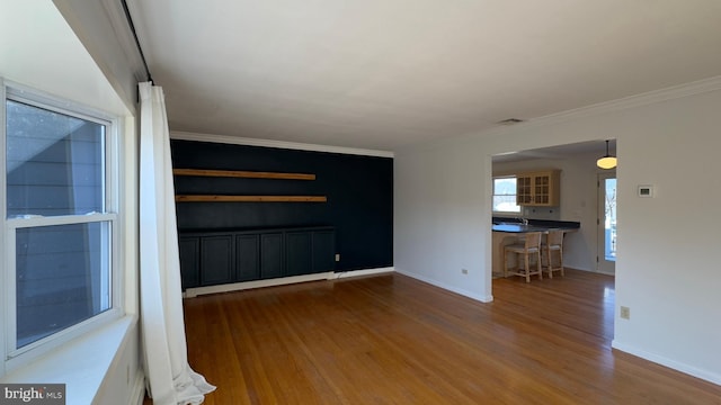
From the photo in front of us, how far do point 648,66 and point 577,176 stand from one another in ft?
16.5

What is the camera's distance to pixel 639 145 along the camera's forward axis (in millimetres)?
3070

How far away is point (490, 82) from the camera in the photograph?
8.67 ft

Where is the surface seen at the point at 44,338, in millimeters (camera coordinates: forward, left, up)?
(1604, 1541, -662)

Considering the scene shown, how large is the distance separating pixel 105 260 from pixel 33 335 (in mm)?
662

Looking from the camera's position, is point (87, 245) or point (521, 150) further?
point (521, 150)

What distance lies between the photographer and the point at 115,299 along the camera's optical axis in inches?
84.8

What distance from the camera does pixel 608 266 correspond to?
6254 millimetres

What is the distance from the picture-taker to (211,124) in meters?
4.24

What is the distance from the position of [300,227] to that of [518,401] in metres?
3.93

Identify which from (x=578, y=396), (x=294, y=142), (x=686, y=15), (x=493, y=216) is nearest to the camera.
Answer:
(x=686, y=15)

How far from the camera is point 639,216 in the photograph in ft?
10.1

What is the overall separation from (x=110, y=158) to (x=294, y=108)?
5.67ft

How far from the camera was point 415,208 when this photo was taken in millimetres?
6027

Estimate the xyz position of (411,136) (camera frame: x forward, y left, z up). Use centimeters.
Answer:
(503, -78, 101)

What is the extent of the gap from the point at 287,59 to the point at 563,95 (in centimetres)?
243

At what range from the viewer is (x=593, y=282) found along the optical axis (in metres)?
5.62

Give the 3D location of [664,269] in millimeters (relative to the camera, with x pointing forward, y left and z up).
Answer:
(2926, -2699, -596)

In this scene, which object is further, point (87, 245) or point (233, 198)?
point (233, 198)

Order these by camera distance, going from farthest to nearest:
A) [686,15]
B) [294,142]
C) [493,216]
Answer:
[493,216]
[294,142]
[686,15]

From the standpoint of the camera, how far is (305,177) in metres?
5.62

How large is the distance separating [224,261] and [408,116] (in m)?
3.32
